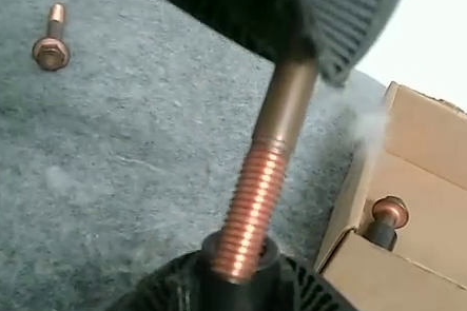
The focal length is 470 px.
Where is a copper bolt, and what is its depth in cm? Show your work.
Location: (294, 78)
Opposite edges: (229, 280), (305, 42)
Apparent size = sqrt((305 - 229)^2 + (280 - 42)^2) = 250 px
Physical size: about 5.2 cm
Distance from the camera = focal length * physical size / apparent size = 470 * 5.2 / 250 = 9.8 cm
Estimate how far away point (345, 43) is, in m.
0.092
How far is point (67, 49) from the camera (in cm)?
29.1
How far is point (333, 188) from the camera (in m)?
0.295
